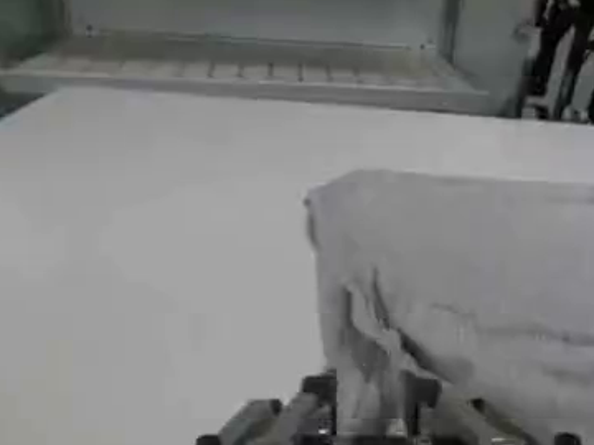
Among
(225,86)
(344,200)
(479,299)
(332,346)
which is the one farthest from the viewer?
(225,86)

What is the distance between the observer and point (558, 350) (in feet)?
0.943

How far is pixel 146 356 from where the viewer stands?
0.286 m

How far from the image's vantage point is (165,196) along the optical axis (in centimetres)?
45.6

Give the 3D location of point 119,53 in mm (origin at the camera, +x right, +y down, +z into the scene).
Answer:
(-370, -354, 1196)

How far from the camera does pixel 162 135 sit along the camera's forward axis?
581 millimetres

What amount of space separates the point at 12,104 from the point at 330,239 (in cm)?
89.6

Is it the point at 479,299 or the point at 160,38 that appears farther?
the point at 160,38

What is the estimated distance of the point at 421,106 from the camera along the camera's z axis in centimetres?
105.4

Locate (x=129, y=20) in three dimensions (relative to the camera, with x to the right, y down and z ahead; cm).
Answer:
(-38.8, -46.9, 132.8)

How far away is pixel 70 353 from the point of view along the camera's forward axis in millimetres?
287

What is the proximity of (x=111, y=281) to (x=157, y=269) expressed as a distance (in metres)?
0.030

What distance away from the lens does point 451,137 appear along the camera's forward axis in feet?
2.041

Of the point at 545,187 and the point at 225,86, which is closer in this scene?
the point at 545,187

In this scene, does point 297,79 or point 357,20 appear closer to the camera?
point 297,79

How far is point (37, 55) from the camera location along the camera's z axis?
3.768 ft

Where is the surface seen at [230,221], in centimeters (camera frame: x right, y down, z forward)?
(-5.0, 0.0, 42.4)

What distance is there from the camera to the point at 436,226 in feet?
1.361

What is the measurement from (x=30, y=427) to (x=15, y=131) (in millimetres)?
410

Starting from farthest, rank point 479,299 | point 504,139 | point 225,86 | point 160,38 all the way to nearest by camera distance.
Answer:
point 160,38 → point 225,86 → point 504,139 → point 479,299

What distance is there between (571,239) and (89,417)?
35.1 cm

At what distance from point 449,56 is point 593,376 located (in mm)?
1186

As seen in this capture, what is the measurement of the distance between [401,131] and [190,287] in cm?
37.8
